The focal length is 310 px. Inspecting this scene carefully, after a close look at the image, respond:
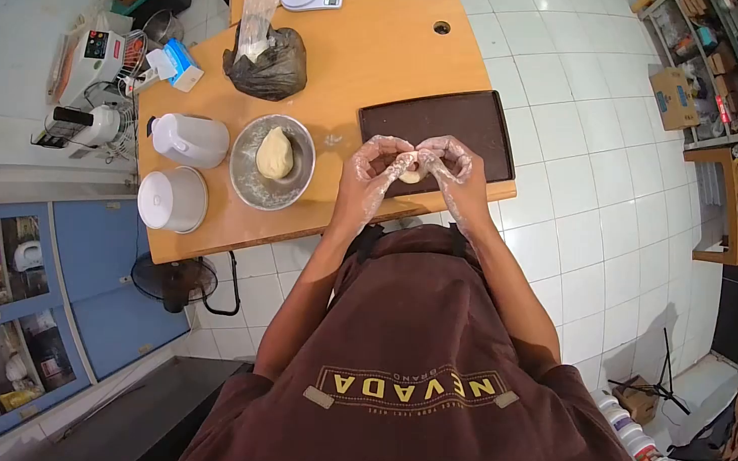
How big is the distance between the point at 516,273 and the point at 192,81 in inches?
40.10

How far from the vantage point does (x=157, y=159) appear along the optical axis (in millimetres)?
845

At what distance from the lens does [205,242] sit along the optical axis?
0.882 meters

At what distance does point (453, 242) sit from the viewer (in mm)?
503

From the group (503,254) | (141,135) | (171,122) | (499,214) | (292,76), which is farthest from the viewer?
(499,214)

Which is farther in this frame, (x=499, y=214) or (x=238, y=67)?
(x=499, y=214)

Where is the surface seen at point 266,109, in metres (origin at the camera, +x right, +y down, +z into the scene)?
(-0.296, -0.346, 0.806)

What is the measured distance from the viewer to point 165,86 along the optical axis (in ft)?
2.682

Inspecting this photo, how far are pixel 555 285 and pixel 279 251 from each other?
1.494 m

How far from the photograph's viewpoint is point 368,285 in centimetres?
37.0

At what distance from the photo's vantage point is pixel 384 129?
762 millimetres

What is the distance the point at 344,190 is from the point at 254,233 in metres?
0.548

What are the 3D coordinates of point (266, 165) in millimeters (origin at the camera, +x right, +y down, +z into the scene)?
(-261, -166, 750)

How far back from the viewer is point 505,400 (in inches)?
8.11

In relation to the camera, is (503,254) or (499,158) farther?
(499,158)

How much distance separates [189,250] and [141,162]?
0.405m

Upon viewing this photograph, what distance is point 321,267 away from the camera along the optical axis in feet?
1.324

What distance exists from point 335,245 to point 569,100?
158.1 cm

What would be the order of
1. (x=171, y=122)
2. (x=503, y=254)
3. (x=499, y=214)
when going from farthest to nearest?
(x=499, y=214) → (x=171, y=122) → (x=503, y=254)

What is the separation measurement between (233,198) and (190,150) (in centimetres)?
23.0

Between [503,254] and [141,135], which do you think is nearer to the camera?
[503,254]

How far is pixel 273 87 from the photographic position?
0.733m

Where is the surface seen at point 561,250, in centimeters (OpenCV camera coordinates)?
(98.7, 10.9, 137.1)
